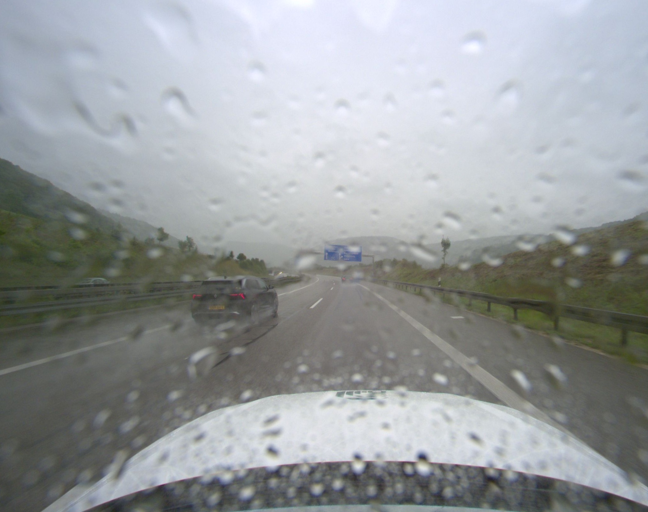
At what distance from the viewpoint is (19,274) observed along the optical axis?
115 feet

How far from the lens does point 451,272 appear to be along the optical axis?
102 ft

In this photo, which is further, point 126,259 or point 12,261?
point 126,259

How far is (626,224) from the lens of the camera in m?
15.0

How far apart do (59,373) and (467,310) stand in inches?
474

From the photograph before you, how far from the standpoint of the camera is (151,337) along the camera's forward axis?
25.9ft

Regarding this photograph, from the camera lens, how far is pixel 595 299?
33.8ft

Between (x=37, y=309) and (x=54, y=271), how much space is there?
114 feet

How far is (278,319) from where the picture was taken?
10919 millimetres

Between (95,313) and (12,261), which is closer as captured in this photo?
(95,313)

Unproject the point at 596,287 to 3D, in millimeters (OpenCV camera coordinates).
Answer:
(10651, 1198, 10876)

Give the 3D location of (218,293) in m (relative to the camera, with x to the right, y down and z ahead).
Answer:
(-2.65, 0.97, 8.27)

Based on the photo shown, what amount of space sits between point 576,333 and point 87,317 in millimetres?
16477

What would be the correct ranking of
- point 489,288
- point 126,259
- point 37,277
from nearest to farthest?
point 489,288 → point 37,277 → point 126,259

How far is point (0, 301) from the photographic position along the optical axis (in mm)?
11818

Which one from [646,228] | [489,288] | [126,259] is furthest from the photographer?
[126,259]

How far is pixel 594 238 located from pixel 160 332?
20.6m

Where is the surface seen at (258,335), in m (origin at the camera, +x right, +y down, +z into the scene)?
(-1.63, 2.03, 8.07)

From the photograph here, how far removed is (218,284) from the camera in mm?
8265

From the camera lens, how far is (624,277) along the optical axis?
10.2 m

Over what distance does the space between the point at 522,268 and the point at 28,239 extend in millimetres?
54783

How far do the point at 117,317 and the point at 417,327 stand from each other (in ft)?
44.3

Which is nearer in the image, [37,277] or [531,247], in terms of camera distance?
[531,247]
